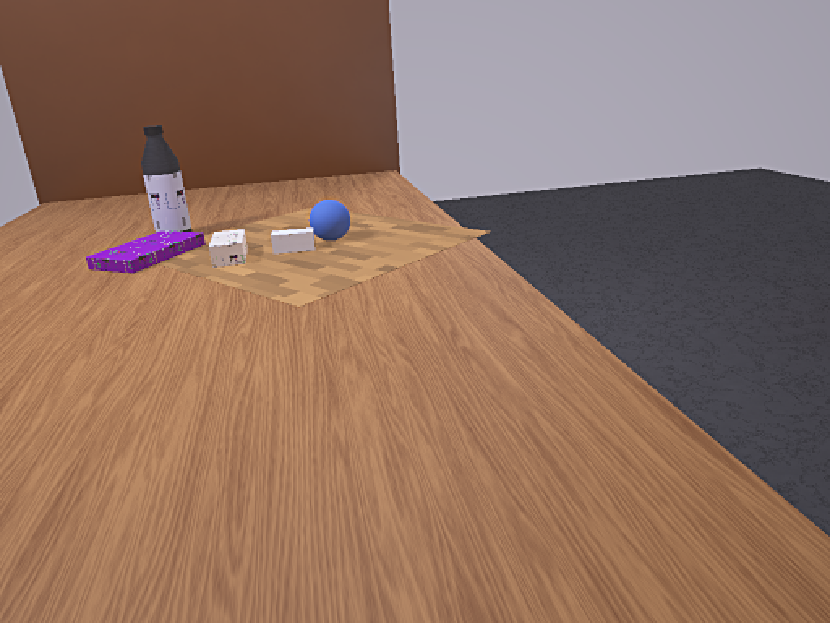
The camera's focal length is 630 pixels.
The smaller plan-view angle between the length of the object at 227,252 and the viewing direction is 11 deg.
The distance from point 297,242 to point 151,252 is 22 cm.
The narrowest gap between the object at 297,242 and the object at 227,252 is 4 cm.
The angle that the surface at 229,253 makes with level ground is 89 deg.
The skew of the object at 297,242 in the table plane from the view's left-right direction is 7 deg.
